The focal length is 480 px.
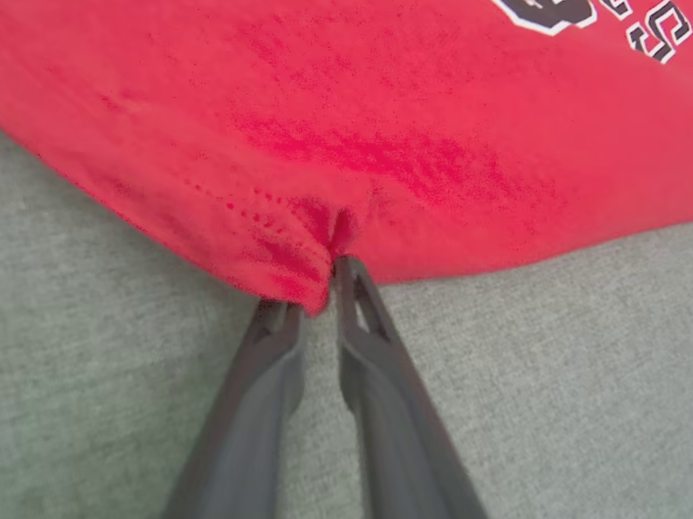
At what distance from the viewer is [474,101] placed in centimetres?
14.8

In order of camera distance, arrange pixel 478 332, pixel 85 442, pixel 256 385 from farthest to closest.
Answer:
pixel 478 332, pixel 85 442, pixel 256 385

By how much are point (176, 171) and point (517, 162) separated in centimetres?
9.8

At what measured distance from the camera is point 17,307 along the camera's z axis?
9.4cm

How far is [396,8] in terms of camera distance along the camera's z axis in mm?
144

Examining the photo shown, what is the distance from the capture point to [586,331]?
15.8cm

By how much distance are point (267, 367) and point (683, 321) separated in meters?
0.173

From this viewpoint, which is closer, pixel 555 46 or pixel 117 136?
pixel 117 136

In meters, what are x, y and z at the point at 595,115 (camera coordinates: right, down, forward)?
(0.086, -0.050, 0.165)

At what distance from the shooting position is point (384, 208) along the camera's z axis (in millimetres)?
124

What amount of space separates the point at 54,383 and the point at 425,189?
9.9 cm

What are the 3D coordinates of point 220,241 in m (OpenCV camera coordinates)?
(-0.027, -0.004, 0.102)

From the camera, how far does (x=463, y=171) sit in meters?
0.139

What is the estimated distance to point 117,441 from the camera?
0.096 m

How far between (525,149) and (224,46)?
93mm

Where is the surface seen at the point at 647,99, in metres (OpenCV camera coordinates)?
(0.111, -0.059, 0.177)

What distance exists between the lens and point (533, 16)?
6.60 inches

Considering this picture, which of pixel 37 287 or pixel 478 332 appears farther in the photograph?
pixel 478 332

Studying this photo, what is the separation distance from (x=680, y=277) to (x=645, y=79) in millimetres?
76

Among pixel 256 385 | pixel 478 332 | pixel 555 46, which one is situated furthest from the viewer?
pixel 555 46

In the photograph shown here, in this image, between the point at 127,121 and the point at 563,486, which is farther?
the point at 563,486

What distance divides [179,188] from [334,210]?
3.5cm

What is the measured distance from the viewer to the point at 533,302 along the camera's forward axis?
151 mm
